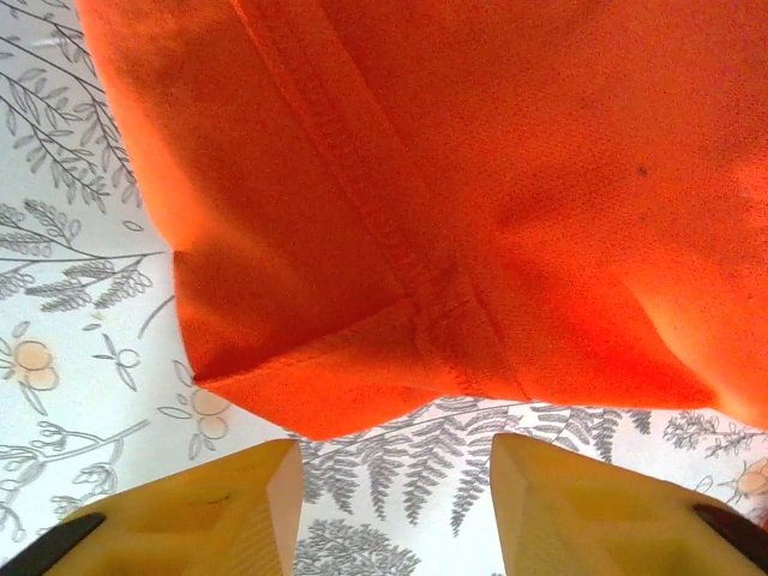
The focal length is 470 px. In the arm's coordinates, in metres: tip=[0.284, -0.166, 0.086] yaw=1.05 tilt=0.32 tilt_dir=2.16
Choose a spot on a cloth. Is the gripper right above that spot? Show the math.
Cloth: pixel (497, 222)
Spot straight below the gripper: (364, 354)
Gap right in the picture ≈ 0.036 m
Gap up in the picture ≈ 0.046 m
Picture right, in the arm's axes = (cos(yaw), sin(yaw)) = (cos(1.05), sin(1.05)) = (0.498, 0.867)
Picture up, in the arm's axes = (-sin(yaw), cos(yaw)) = (-0.867, 0.498)
Move = gap right × picture right + gap up × picture up = 0.036 × (0.498, 0.867) + 0.046 × (-0.867, 0.498) = (-0.022, 0.054) m
New position = tip + move = (0.284, -0.166) + (-0.022, 0.054) = (0.262, -0.112) m
Distance to move = √((-0.022)² + 0.054²) = 0.058 m
Lined up (within 0.02 m)? 0.058 ≥ 0.02, so no
